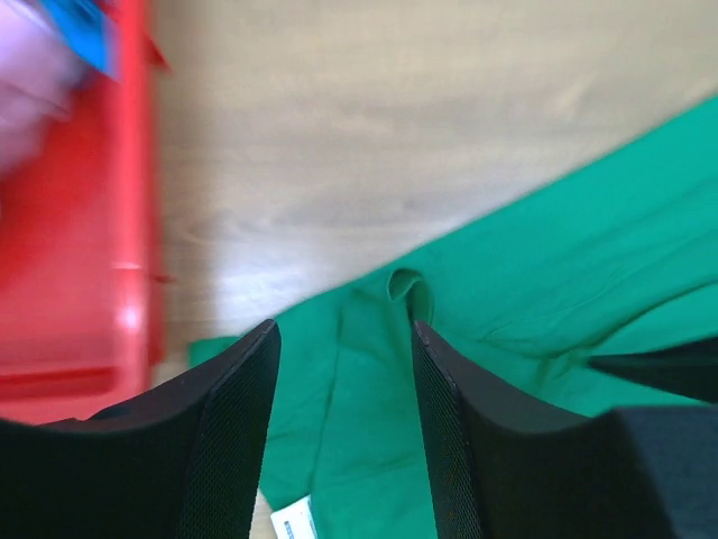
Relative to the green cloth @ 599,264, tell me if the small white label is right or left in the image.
left
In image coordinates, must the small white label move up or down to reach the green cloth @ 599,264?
up
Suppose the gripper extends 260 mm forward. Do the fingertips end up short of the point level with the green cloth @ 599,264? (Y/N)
N
